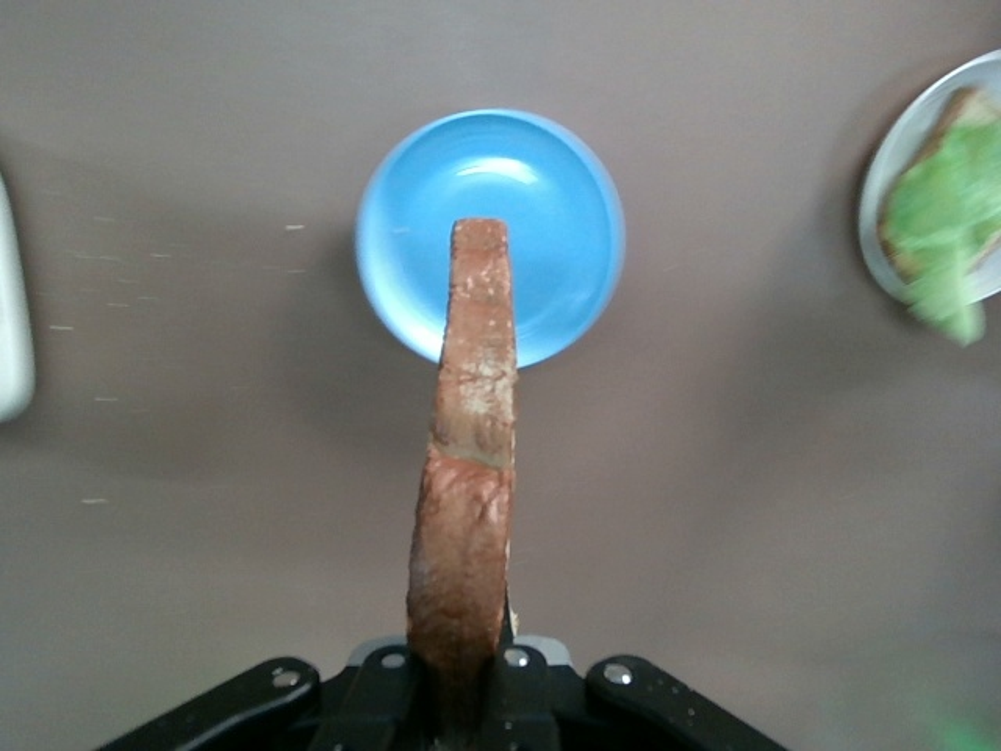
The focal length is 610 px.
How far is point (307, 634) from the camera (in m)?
0.61
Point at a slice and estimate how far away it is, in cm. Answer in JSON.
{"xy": [470, 501], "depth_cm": 10.8}
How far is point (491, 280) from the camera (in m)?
0.14
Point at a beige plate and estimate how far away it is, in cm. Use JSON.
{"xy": [879, 188], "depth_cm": 49.5}
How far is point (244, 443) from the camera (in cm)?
52.2
